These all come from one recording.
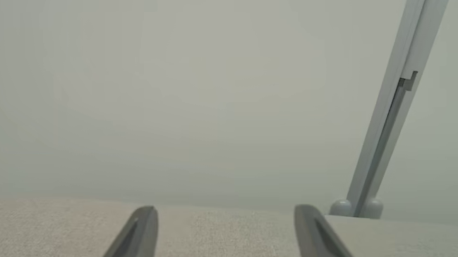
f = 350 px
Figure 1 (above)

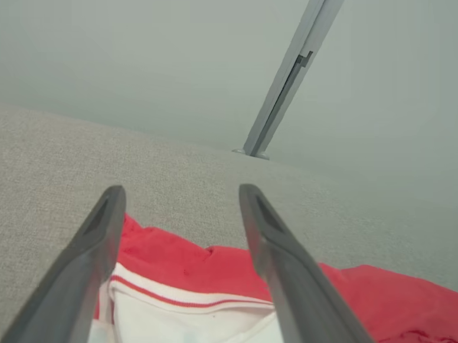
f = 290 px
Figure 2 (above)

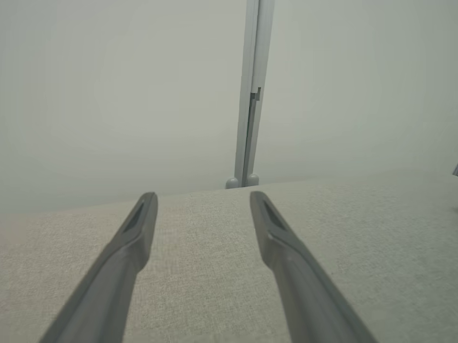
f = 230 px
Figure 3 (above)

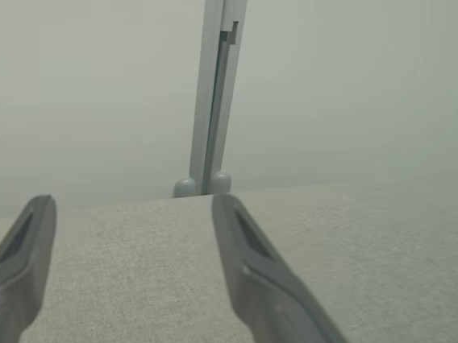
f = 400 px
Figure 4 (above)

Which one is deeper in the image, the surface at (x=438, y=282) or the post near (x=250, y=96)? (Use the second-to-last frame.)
The post near (x=250, y=96), I'd say.
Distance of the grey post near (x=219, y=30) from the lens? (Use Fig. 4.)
It's roughly 63.4 cm from the lens.
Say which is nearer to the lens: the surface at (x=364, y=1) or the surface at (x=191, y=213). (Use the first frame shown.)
The surface at (x=191, y=213) is closest.
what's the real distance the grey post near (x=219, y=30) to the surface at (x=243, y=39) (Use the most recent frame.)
Somewhere around 4.6 cm.
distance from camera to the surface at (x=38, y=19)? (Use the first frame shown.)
Estimated at 58.1 cm.
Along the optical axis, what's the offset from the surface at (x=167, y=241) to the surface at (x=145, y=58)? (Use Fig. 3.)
The surface at (x=145, y=58) is 25.6 cm farther back.
